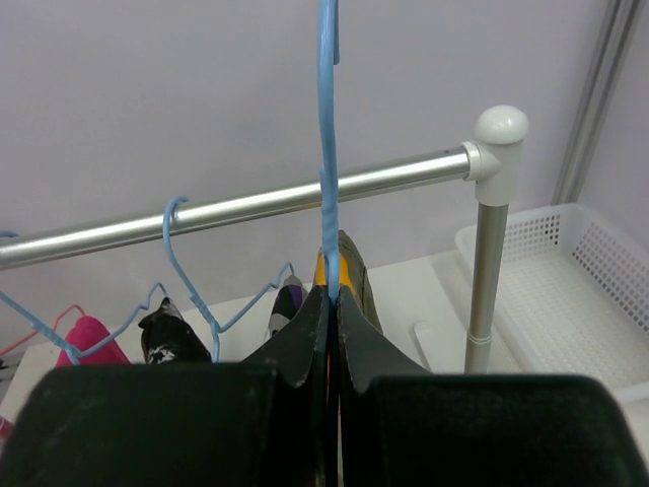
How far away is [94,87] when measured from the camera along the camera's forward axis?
0.520 metres

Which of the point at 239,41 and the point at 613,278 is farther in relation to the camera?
the point at 613,278

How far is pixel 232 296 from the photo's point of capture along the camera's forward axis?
2.664ft

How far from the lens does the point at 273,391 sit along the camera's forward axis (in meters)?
0.039

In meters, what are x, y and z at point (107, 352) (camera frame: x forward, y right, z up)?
(0.499, -0.282, -0.138)

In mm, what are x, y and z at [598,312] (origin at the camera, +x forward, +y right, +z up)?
(661, 454, -116)

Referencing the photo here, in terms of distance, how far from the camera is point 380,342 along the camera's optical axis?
0.298ft

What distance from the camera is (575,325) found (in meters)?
0.652

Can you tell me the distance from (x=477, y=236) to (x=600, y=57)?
0.512 meters

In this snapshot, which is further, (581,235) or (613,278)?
(581,235)

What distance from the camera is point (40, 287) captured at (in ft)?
2.347

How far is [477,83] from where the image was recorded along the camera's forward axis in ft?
1.986

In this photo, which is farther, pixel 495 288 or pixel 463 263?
pixel 463 263

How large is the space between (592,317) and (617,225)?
6.39 inches

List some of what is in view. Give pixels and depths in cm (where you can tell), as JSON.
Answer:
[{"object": "yellow-olive camouflage trousers", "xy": [350, 266]}, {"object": "rail", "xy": [254, 208], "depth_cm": 24.8}, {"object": "blue hanger", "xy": [327, 152]}, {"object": "white mesh basket", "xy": [578, 274]}]

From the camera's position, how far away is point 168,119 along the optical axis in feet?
1.845

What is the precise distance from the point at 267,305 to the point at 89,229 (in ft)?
1.846

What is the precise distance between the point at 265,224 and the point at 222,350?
24.7 centimetres
